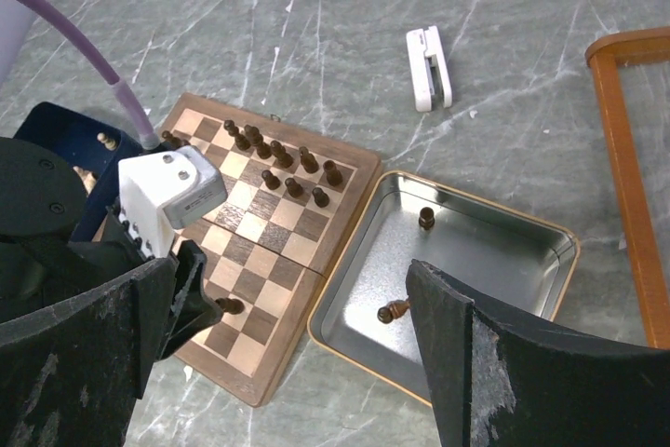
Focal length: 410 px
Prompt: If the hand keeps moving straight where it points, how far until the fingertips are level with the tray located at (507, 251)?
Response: about 15.0 cm

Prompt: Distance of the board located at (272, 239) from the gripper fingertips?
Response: about 29.0 cm

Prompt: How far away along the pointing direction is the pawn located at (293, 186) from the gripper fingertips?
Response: about 22.6 cm

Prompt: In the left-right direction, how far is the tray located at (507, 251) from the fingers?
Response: 20.3 cm right

